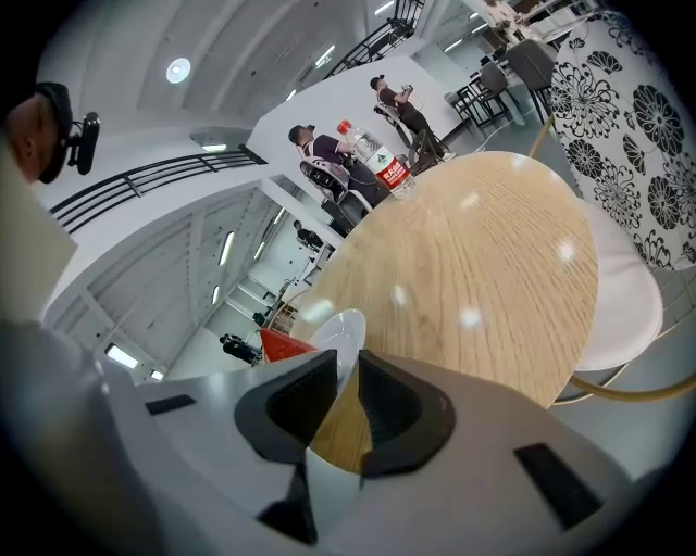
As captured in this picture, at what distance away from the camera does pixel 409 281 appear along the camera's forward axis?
180 mm

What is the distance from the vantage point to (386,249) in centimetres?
27.1

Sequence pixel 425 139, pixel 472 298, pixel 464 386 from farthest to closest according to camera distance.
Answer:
pixel 425 139
pixel 472 298
pixel 464 386

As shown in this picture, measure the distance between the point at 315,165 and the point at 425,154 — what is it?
1.296m

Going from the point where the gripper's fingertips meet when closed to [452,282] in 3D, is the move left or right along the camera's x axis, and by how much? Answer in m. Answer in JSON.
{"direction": "right", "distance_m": 0.101}

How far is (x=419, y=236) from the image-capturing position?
21.6 cm

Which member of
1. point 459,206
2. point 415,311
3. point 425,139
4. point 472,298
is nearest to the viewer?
point 472,298

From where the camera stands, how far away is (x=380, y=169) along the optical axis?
31.6 cm

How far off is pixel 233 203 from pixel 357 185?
3.069 m

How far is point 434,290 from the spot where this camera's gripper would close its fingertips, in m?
0.103

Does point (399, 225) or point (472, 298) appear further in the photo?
point (399, 225)

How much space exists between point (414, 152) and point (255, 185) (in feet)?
9.400

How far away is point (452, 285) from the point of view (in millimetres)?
130

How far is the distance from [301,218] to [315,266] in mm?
1207

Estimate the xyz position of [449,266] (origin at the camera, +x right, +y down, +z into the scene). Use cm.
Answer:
(10.0, -0.5, 14.5)

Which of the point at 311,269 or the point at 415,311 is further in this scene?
the point at 311,269

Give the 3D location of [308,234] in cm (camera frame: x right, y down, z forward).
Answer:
(-86.5, -84.3, 354.2)

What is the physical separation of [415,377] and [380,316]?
0.381 feet

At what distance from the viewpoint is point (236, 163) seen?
2.772 meters

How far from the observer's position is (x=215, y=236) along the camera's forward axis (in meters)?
2.973

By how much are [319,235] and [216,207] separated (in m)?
2.081

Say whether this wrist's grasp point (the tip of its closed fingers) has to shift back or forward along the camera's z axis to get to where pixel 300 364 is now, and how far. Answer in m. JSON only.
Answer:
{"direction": "back", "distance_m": 0.024}

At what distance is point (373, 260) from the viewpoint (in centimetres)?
28.5

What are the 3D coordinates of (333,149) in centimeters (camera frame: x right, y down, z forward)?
(-10.6, -93.6, 107.9)

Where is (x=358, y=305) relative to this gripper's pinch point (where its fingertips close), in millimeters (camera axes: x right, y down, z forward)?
(23, -4, 128)

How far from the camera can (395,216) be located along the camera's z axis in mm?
324

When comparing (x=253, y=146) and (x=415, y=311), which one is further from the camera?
(x=253, y=146)
